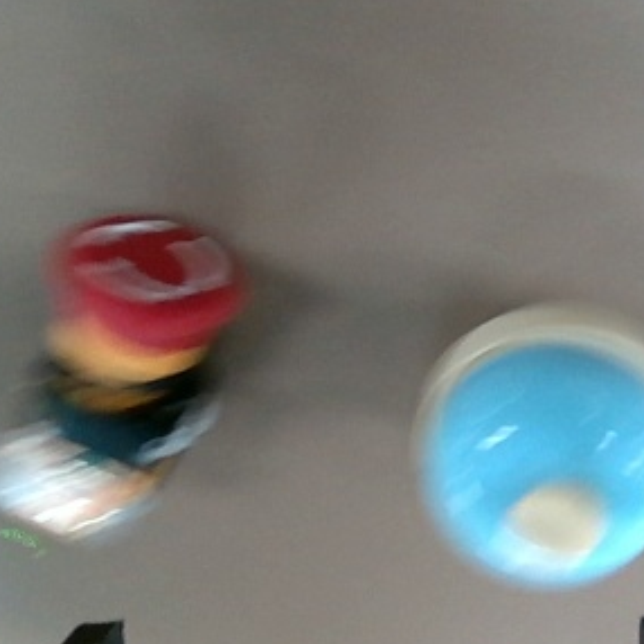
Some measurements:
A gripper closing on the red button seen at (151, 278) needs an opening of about four centimetres.
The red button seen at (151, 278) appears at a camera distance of nineteen centimetres.
